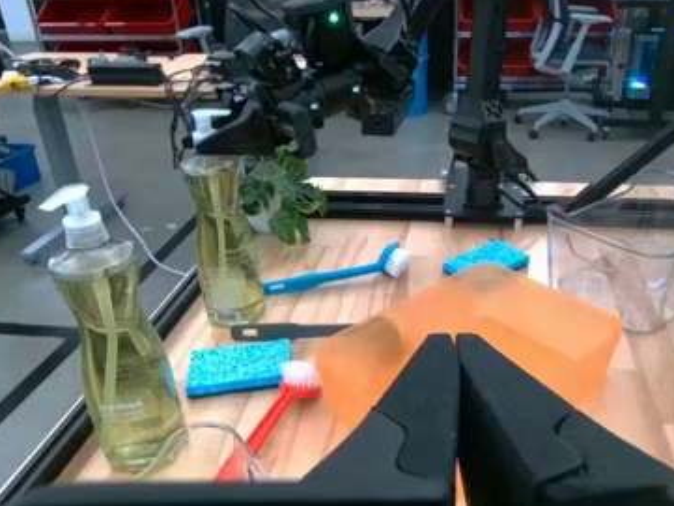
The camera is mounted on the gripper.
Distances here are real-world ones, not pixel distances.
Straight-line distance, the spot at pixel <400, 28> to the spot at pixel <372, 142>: 327.0 centimeters.
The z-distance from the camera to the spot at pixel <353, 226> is 94.7 centimeters.
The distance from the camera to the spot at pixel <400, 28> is 72.0 centimeters.
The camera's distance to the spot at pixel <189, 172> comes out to 64.9 centimeters.
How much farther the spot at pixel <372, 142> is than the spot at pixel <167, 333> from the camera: 323.4 centimeters.
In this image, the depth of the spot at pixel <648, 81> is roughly 367.1 centimeters.
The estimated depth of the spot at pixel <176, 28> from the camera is 464.0 centimeters.
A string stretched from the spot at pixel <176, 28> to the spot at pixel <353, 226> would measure 420.7 centimeters.
